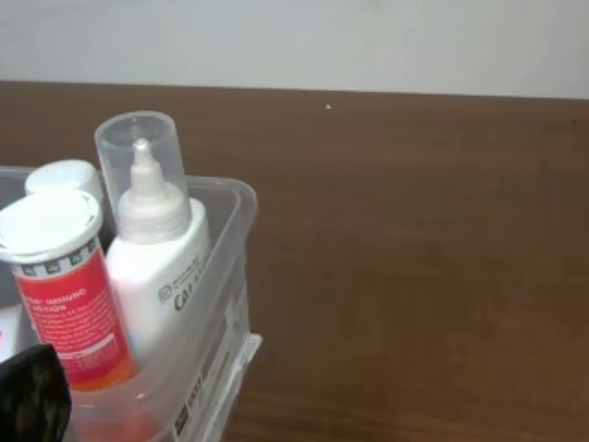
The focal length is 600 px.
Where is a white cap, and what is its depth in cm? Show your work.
Location: (151, 205)
Edges: (153, 159), (153, 242)
Size in pixels = 242 - 159 = 83 px
True size: about 3.3 cm
Distance = focal length * true size / size in pixels = 600 * 3.3 / 83 = 23.9 cm
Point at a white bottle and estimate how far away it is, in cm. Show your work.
Location: (157, 258)
Edges: (138, 359), (170, 183)
Size in pixels = sqrt((170 - 138)^2 + (359 - 183)^2) = 179 px
True size: about 7.3 cm
Distance = focal length * true size / size in pixels = 600 * 7.3 / 179 = 24.5 cm
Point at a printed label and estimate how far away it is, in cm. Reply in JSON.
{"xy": [70, 299], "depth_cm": 19.7}
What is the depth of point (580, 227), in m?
0.414
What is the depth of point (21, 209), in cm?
19.8
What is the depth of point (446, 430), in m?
0.278
